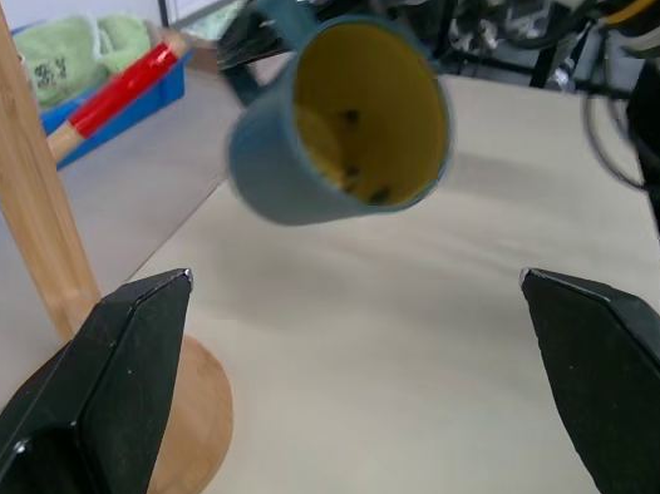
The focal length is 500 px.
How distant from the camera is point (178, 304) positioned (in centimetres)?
9.6

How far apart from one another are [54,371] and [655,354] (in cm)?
8.2

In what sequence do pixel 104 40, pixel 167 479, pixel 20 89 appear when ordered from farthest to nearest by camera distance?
pixel 104 40 → pixel 167 479 → pixel 20 89

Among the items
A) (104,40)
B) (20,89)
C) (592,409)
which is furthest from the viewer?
(104,40)

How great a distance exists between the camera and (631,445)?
0.228 ft

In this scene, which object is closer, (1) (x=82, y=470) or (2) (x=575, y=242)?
(1) (x=82, y=470)

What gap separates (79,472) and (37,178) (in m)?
0.114

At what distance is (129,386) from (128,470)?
13 millimetres

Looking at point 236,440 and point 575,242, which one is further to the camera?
point 575,242

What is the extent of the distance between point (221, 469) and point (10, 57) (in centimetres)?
19.3

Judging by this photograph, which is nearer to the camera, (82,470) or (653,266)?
(82,470)

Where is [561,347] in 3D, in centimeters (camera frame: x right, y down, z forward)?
(4.2, 1.8, 9.0)

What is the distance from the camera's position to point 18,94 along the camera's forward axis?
13.4cm

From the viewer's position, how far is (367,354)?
0.294 meters

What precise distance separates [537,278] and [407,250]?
27.2cm

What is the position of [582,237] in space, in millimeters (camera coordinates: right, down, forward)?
(203, -7, 400)

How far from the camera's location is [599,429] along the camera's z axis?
0.251ft

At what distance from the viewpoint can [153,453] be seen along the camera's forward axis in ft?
0.260

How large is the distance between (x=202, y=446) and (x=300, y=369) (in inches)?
2.79

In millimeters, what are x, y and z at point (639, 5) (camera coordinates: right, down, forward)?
(183, -143, 297)

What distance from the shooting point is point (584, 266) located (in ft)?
1.220

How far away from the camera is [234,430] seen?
250mm

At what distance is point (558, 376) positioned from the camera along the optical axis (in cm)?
8.9
